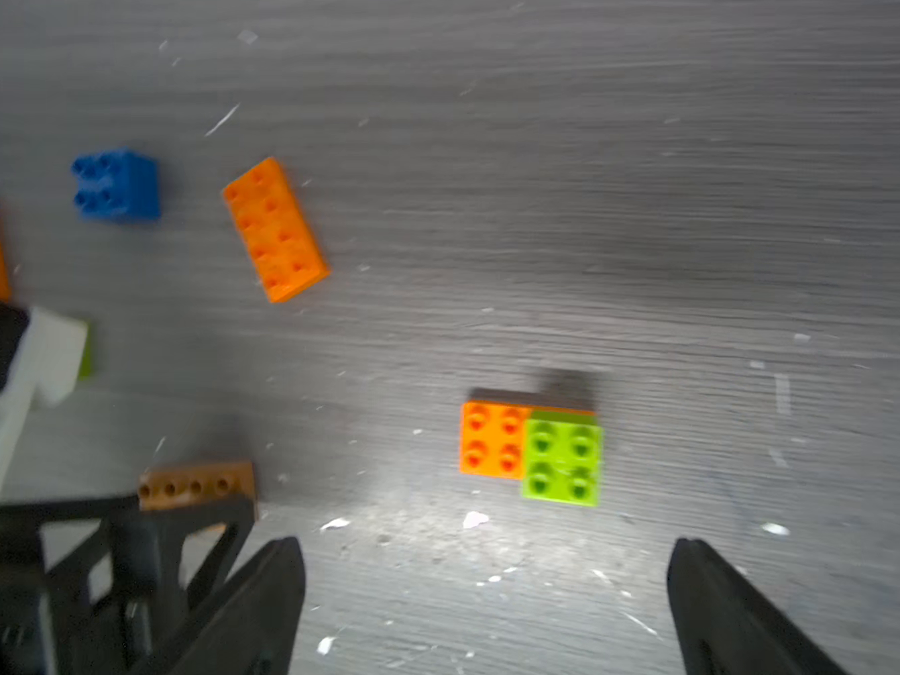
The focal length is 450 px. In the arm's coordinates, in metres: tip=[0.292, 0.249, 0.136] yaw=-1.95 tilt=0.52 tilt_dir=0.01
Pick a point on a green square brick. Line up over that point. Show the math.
Green square brick: pixel (565, 436)
Going straight down, the gripper lands at: (550, 439)
Offset right in the picture ≈ 0.006 m
Offset up in the picture ≈ 0.000 m
Picture right, in the arm's axes = (cos(yaw), sin(yaw)) = (cos(-1.95), sin(-1.95)) = (-0.370, -0.929)
Picture up, in the arm's axes = (-sin(yaw), cos(yaw)) = (0.929, -0.370)
Move = offset right · picture right + offset up · picture up = 0.006 · (-0.370, -0.929) + 0.000 · (0.929, -0.370) = (-0.002, -0.006) m
Target = tip + move = (0.292, 0.249) + (-0.002, -0.006) = (0.290, 0.243) m
Length of the move = √((-0.002)² + (-0.006)²) = 0.006 m
Lined up to begin with (within 0.02 m)? 0.006 < 0.02, so yes
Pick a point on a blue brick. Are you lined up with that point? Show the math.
Blue brick: pixel (117, 192)
Going straight down, the gripper lands at: (550, 439)
Offset right in the picture ≈ -0.231 m
Offset up in the picture ≈ 0.106 m
Picture right, in the arm's axes = (cos(yaw), sin(yaw)) = (cos(-1.95), sin(-1.95)) = (-0.370, -0.929)
Picture up, in the arm's axes = (-sin(yaw), cos(yaw)) = (0.929, -0.370)
Move = offset right · picture right + offset up · picture up = -0.231 · (-0.370, -0.929) + 0.106 · (0.929, -0.370) = (0.184, 0.175) m
Target = tip + move = (0.292, 0.249) + (0.184, 0.175) = (0.476, 0.424) m
Length of the move = √(0.184² + 0.175²) = 0.254 m
Lined up (within 0.02 m)? 0.254 ≥ 0.02, so no
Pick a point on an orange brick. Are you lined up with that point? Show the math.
Orange brick: pixel (273, 229)
Going straight down, the gripper lands at: (550, 439)
Offset right in the picture ≈ -0.143 m
Offset up in the picture ≈ 0.087 m
Picture right, in the arm's axes = (cos(yaw), sin(yaw)) = (cos(-1.95), sin(-1.95)) = (-0.370, -0.929)
Picture up, in the arm's axes = (-sin(yaw), cos(yaw)) = (0.929, -0.370)
Move = offset right · picture right + offset up · picture up = -0.143 · (-0.370, -0.929) + 0.087 · (0.929, -0.370) = (0.134, 0.101) m
Target = tip + move = (0.292, 0.249) + (0.134, 0.101) = (0.426, 0.350) m
Length of the move = √(0.134² + 0.101²) = 0.168 m
Lined up (within 0.02 m)? 0.168 ≥ 0.02, so no
